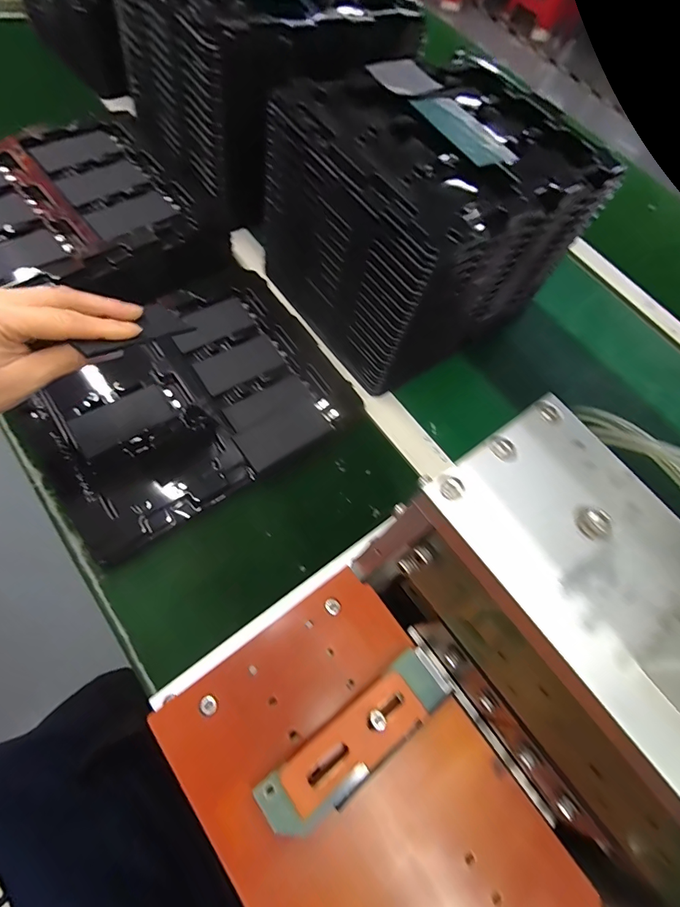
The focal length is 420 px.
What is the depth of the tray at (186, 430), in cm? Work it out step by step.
Edges: (49, 486), (304, 331)
Actual size ≈ 29.1 cm
Size in pixels = sqrt((304 - 49)^2 + (486 - 331)^2) = 298 px
Depth = focal length * actual size / size in pixels = 420 * 29.1 / 298 = 41.0 cm
